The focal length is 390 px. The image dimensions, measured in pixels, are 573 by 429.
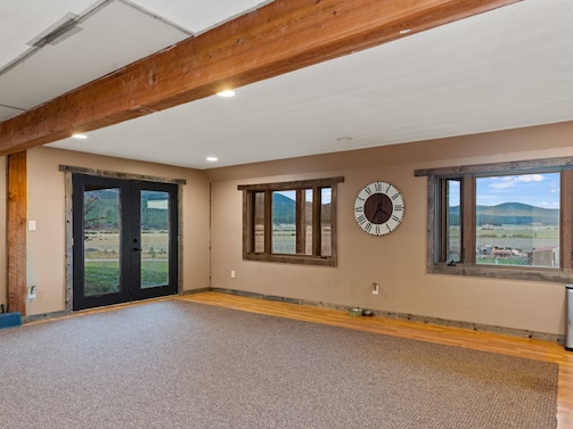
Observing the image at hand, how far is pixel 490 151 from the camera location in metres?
4.73

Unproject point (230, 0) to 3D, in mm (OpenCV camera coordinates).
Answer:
(-271, -1045, 1950)

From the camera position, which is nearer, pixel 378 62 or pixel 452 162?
pixel 378 62

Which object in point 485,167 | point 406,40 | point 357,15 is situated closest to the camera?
point 357,15

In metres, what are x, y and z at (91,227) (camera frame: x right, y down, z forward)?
(-2.99, 0.19, 6.16)

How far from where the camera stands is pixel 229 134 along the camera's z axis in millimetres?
4756

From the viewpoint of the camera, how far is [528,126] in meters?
4.25

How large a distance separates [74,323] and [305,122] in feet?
12.8

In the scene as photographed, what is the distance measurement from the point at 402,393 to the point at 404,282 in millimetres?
2653

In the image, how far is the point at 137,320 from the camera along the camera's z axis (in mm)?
5309

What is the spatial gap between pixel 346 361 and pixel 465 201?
317 centimetres

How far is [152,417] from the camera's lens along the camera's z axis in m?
2.60

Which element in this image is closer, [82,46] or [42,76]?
[82,46]

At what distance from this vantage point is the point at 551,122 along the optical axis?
4.07 meters

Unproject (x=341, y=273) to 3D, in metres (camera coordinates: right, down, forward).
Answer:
(0.86, 0.93, 6.12)

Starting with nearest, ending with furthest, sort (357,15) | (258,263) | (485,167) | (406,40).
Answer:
1. (357,15)
2. (406,40)
3. (485,167)
4. (258,263)

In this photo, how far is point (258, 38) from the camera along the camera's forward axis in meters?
2.06

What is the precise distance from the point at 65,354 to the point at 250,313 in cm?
248

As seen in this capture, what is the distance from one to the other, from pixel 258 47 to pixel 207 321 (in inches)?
158

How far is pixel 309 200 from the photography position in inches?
266

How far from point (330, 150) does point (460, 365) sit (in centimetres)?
328

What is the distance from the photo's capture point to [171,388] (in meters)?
3.04
